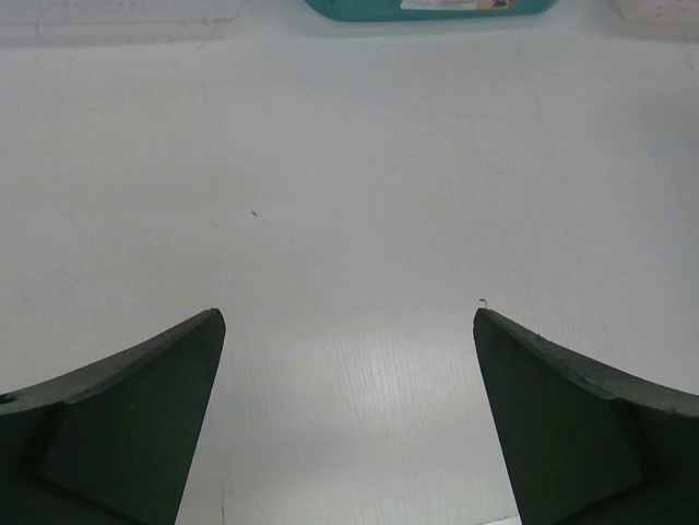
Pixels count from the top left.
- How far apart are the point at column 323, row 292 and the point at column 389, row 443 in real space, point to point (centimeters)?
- 13.1 centimeters
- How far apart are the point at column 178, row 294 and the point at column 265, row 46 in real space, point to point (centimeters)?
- 25.7 centimeters
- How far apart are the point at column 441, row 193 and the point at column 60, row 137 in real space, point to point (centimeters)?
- 33.8 centimeters
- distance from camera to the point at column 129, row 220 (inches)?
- 14.0 inches
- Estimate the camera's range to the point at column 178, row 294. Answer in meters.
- 0.345 meters
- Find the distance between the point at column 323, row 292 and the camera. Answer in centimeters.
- 36.0 centimeters
